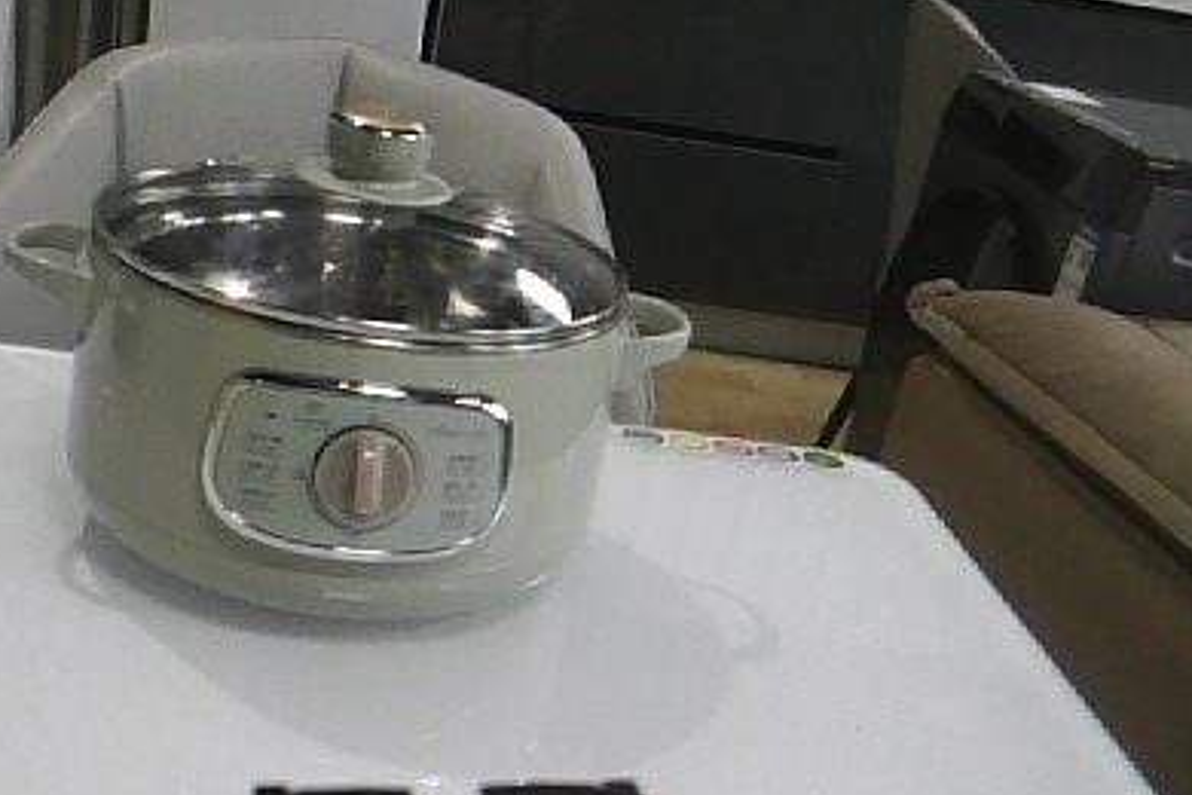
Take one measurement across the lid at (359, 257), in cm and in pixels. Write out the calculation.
True size ≈ 23.0 cm
Edges: (96, 237), (621, 278)
Apparent size = sqrt((621 - 96)^2 + (278 - 237)^2) = 527 px
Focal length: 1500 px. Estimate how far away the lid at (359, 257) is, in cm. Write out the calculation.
Distance = focal length * true size / apparent size = 1500 * 23.0 / 527 = 65.5 cm
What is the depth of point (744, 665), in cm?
67.5
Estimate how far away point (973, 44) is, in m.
2.260
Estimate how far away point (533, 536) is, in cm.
63.6
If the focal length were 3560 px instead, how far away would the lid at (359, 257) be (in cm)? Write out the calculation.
Distance = focal length * true size / apparent size = 3560 * 23.0 / 527 = 155.4 cm
